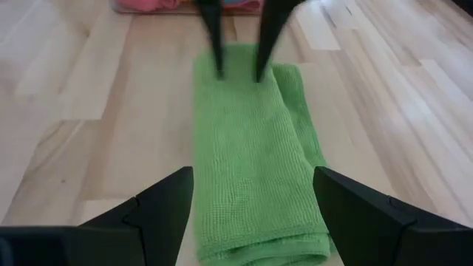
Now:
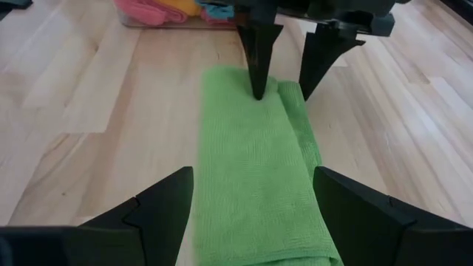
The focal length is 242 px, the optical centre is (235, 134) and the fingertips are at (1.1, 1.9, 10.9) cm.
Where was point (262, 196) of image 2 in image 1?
[258, 179]
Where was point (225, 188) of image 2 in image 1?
[221, 173]
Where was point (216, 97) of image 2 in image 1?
[212, 82]
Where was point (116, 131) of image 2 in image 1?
[112, 118]
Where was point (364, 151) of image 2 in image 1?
[361, 134]
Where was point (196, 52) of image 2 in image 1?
[190, 37]
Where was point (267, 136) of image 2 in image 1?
[262, 120]
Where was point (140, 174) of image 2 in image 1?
[138, 160]
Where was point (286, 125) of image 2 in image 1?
[283, 107]
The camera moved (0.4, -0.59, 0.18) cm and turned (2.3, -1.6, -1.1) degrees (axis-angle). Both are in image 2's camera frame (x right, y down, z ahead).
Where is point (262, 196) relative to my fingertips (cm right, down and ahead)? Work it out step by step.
Match in image 1: (258, 179)
Lens distortion: small
Without the rotation = (258, 179) rotated by (-2.3, 1.6, 1.1) degrees = (264, 190)
Parallax in y = 190 - 196 = -6 px, too small to triangulate
Depth by eye: about 18.6 cm
Right of the camera = (x - centre x) * depth / focal length = (262 - 235) * 18.6 / 242 = 2.1 cm
Down from the camera = (y - centre y) * depth / focal length = (196 - 134) * 18.6 / 242 = 4.8 cm
Offset = (right, down, depth) - fingertips = (2.1, 4.8, 18.6) - (1.1, 1.9, 10.9) = (1.0, 2.9, 7.7) cm
Between the fingers? no
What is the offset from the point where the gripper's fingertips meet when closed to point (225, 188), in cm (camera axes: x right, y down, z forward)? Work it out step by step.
Match in image 1: (221, 173)
Lens distortion: small
Without the rotation = (221, 173) rotated by (-2.3, 1.6, 1.1) degrees = (227, 183)
Parallax in y = 183 - 188 = -5 px, too small to triangulate
Depth by eye: about 19.1 cm
Right of the camera = (x - centre x) * depth / focal length = (225 - 235) * 19.1 / 242 = -0.8 cm
Down from the camera = (y - centre y) * depth / focal length = (188 - 134) * 19.1 / 242 = 4.3 cm
Offset = (right, down, depth) - fingertips = (-0.8, 4.3, 19.1) - (1.1, 1.9, 10.9) = (-1.9, 2.4, 8.2) cm
Between the fingers? no
